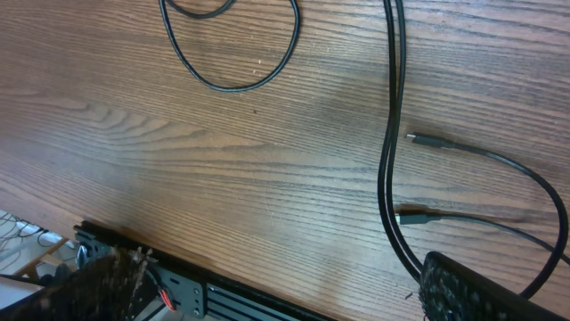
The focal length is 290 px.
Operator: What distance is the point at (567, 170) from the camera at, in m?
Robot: 0.213 m
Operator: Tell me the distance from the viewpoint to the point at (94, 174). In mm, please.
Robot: 420 mm
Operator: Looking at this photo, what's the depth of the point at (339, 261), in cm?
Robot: 31.6 cm
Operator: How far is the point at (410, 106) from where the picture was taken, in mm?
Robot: 236 mm
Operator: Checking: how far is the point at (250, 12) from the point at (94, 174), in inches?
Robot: 13.1 in
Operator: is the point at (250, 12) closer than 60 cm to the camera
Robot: yes
